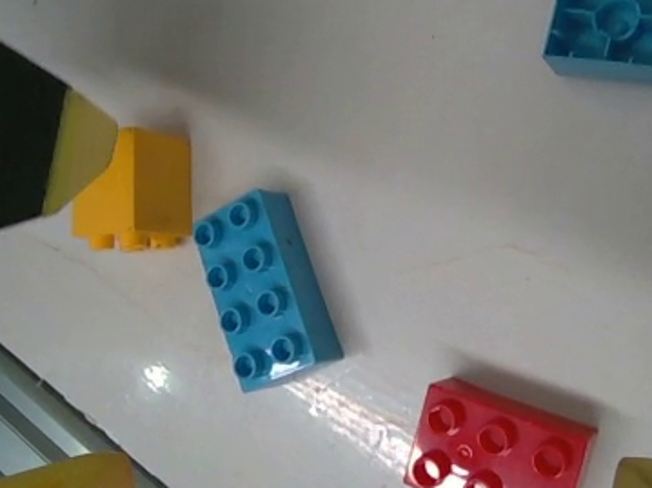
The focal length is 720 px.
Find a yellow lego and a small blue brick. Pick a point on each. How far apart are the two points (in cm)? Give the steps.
Yellow lego: at (138, 207), depth ≈ 25.6 cm
Small blue brick: at (260, 273), depth ≈ 24.2 cm
Gap across the image ≈ 5.1 cm
Depth gap = 25.6 − 24.2 = 1.4 cm
Total distance = √(gap across the image² + depth gap²) = √(5.1² + 1.4²) = 5.3 cm
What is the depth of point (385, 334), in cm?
24.0
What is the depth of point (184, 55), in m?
0.289
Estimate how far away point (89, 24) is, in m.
0.315
